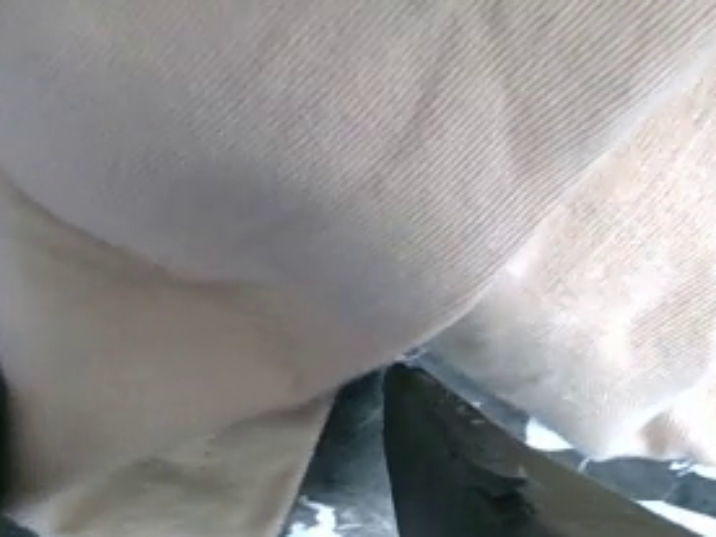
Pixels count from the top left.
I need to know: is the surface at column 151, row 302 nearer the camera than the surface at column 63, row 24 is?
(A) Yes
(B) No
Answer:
(B)
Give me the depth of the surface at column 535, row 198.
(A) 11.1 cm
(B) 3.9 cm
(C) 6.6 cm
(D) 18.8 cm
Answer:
(A)
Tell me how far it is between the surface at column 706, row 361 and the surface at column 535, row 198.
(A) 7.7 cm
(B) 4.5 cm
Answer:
(B)
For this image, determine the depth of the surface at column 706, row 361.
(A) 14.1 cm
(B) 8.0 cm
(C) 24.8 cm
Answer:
(A)
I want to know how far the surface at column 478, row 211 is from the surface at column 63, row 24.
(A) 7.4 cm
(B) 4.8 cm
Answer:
(B)
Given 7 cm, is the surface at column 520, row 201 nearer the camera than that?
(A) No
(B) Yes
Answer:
(A)
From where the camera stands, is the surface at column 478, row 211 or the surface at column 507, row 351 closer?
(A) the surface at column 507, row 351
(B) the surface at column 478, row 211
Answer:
(B)
